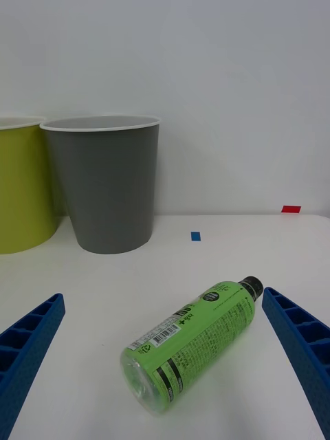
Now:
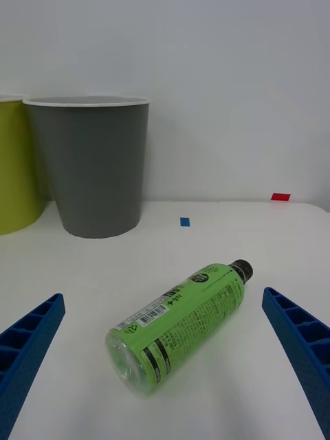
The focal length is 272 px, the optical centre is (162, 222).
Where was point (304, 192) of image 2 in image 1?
[315, 204]
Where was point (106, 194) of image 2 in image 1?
[119, 212]
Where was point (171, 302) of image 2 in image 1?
[183, 322]
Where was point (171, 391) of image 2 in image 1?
[184, 409]
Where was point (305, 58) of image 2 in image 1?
[312, 75]
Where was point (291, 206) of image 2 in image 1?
[301, 219]
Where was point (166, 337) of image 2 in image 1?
[178, 356]
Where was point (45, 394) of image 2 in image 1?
[63, 411]
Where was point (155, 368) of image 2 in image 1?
[168, 388]
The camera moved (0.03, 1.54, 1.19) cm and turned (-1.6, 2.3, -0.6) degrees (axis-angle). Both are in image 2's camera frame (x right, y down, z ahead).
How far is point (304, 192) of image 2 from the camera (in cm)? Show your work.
Match in image 1: (315, 204)
Lens distortion: small
Without the rotation = (315, 204) rotated by (1.6, -2.3, 0.6) degrees = (301, 198)
Parallax in y = 198 − 192 = 6 px, too small to triangulate
Depth by eye ≈ 65.5 cm
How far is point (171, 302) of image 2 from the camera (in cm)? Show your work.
Match in image 1: (183, 322)
Lens distortion: small
Without the rotation = (183, 322) rotated by (1.6, -2.3, 0.6) degrees = (171, 313)
Parallax in y = 313 − 302 = 11 px
Pixels from centre = 313 − 222 = 91 px
Depth = (focal length × move down − pixels from centre × move ahead) ÷ parallax = (272 × 1.54 − 91 × 1.19) ÷ 11 = (418.88 − 108.29) ÷ 11 = 310.59 ÷ 11 = 28.2 cm
